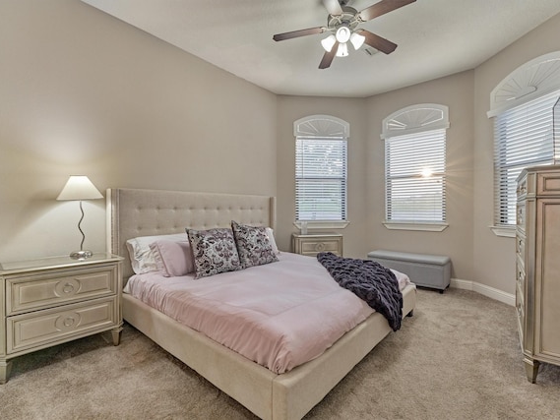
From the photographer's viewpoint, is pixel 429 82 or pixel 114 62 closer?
pixel 114 62

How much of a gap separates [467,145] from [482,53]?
3.72 ft

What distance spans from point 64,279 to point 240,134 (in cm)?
270

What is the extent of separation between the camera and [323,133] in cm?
478

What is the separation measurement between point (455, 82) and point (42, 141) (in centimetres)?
487

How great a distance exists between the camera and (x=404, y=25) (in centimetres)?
282

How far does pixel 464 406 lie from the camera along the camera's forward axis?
1607 millimetres

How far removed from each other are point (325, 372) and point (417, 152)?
3812 millimetres

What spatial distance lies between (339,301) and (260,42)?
9.44ft

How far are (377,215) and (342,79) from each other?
2232 mm

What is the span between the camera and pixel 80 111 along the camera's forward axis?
2672mm

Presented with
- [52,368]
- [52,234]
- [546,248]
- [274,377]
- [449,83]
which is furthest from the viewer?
[449,83]

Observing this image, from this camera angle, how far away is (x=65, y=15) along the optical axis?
101 inches

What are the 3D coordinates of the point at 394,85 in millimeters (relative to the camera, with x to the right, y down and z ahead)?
(1764, -1921, 4283)

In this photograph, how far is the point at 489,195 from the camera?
3.58m

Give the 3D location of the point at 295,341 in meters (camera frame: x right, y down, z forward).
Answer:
(0.08, 0.67, 1.45)

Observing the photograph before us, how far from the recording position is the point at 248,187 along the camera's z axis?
4.21 m

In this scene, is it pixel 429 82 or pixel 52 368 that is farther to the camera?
pixel 429 82

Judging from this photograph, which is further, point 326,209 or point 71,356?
point 326,209

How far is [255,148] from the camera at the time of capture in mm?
4306

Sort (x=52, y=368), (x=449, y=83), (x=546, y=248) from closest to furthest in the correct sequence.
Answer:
(x=546, y=248), (x=52, y=368), (x=449, y=83)

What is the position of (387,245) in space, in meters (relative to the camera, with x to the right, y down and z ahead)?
(1.79, 0.59, 4.63)

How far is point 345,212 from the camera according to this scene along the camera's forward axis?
4.83 meters
